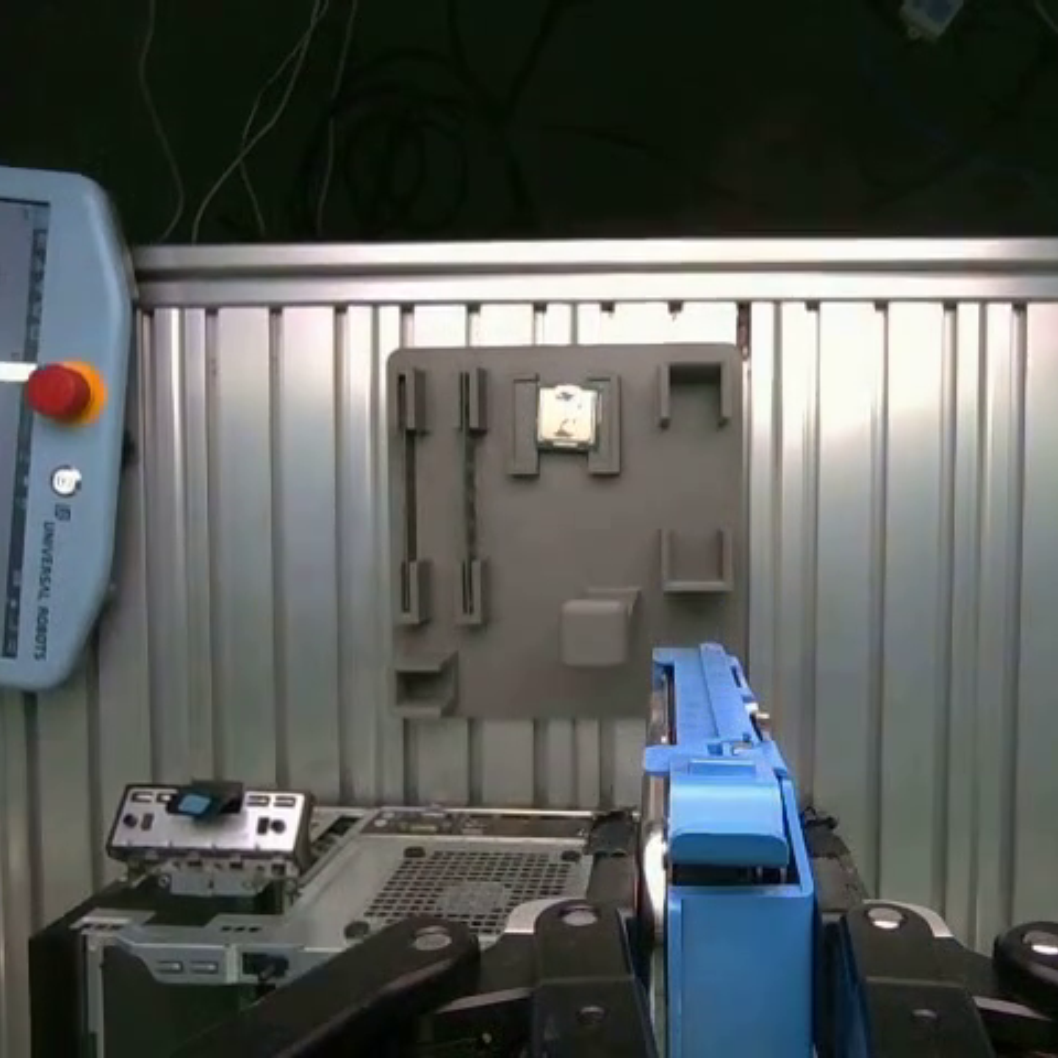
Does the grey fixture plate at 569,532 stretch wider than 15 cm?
Yes.
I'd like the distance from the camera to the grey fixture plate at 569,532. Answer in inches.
Roughly 20.0 in.
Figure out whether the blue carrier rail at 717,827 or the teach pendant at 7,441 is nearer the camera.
I'd say the blue carrier rail.
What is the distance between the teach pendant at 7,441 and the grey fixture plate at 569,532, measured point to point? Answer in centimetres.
I get 32.6 cm.
